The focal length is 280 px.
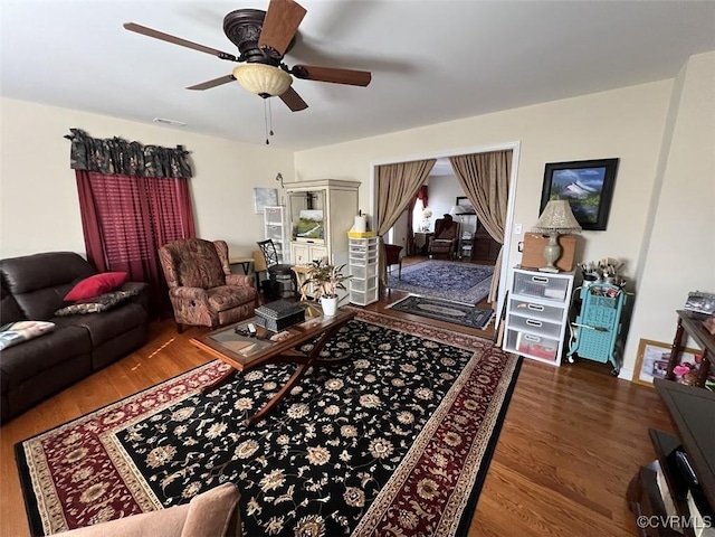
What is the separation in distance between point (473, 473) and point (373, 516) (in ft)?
1.95

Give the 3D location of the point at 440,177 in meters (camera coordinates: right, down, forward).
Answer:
(2.40, -2.62, 8.17)

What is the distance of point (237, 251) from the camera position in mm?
4559

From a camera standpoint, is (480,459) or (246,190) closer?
(480,459)

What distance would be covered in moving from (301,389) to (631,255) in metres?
3.17

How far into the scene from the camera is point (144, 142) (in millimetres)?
3441

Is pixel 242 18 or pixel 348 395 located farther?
pixel 348 395

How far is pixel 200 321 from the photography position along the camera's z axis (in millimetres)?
3080

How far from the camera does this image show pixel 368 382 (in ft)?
7.64

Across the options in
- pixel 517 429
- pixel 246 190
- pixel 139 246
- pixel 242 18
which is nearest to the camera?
pixel 242 18

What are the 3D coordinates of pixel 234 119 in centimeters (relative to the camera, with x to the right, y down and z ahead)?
(-140, -169, 321)

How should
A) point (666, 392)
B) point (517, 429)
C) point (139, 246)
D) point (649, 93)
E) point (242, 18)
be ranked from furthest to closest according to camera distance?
1. point (139, 246)
2. point (649, 93)
3. point (517, 429)
4. point (242, 18)
5. point (666, 392)

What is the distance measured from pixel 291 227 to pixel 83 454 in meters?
3.50

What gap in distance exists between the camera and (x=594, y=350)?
2520 mm

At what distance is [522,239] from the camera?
123 inches

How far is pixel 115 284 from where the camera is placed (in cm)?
288

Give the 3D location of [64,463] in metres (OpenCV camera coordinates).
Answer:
(-1.65, 1.10, 1.60)

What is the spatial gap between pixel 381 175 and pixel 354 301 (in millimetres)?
1938

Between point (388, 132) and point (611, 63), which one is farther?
point (388, 132)

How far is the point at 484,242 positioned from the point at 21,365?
26.2ft

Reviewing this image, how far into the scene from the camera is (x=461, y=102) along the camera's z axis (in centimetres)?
279

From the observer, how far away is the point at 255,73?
1.50 metres

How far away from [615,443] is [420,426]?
1166mm
